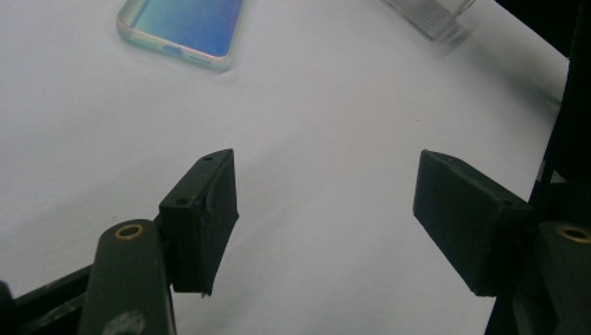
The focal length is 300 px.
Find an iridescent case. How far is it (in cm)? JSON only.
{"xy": [183, 28], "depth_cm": 21.3}
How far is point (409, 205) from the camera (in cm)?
20.7
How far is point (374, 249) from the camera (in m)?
0.181
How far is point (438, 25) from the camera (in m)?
0.350
